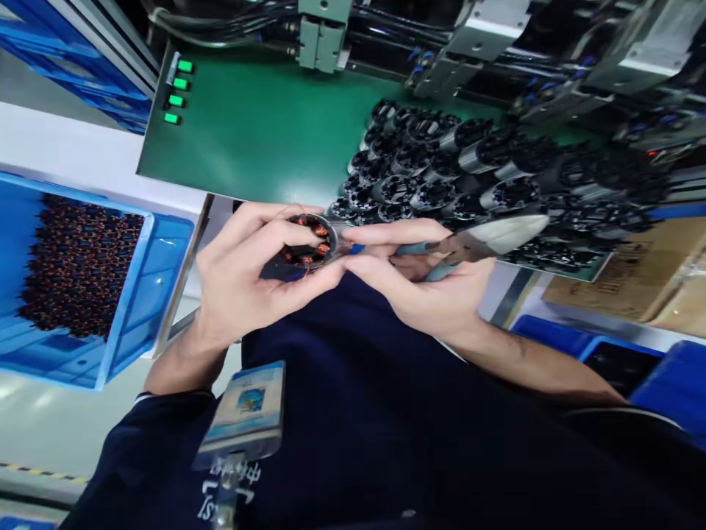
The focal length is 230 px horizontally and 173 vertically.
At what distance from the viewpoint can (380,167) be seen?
1.255 feet

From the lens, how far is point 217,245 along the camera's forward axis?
136 millimetres

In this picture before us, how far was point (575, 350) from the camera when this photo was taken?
2.020ft

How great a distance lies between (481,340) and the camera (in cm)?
22.5

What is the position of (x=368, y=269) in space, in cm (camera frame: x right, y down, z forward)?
(0.8, 0.3, 15.0)

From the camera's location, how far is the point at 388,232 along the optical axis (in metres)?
0.14

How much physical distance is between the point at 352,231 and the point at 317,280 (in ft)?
0.17

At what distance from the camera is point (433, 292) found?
0.17m

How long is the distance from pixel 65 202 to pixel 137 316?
0.36 meters

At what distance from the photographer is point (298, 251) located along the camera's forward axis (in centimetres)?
16.5

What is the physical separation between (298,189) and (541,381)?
470mm

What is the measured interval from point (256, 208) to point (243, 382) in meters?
0.23

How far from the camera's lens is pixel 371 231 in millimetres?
140

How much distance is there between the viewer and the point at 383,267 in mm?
152

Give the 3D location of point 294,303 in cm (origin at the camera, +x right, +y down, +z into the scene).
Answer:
(-4.3, 3.8, 16.7)

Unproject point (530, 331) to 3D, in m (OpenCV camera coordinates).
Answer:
(0.414, 0.214, 0.698)
